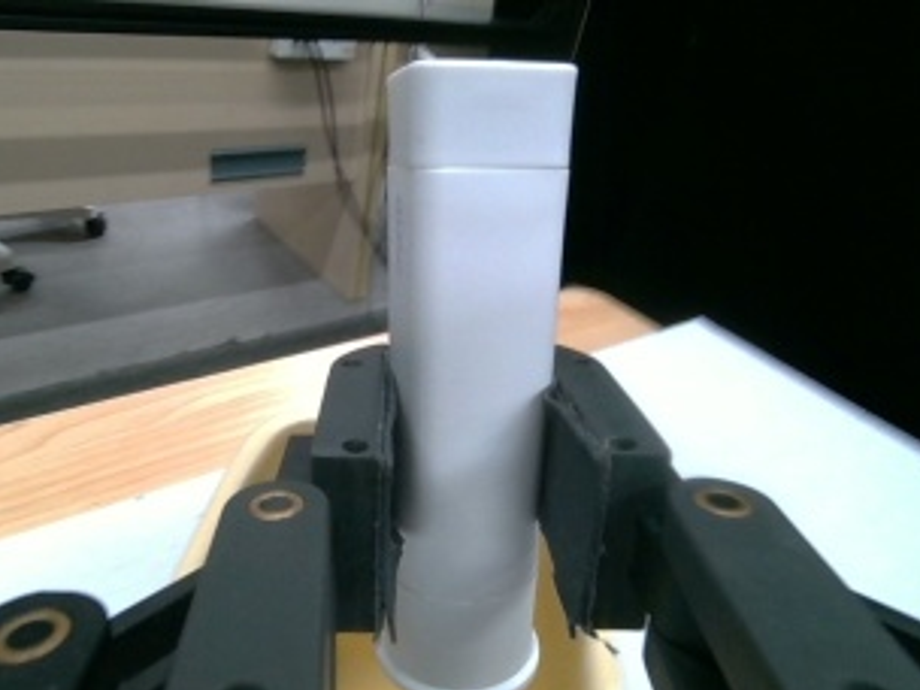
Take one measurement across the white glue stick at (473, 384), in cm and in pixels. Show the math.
Physical size ≈ 2.0 cm
Edges: (399, 383), (547, 385)
Size in the image = √((547 − 399)² + (385 − 383)²) = 148 px
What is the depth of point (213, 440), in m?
0.335
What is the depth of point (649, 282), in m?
1.211
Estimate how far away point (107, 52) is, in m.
1.081
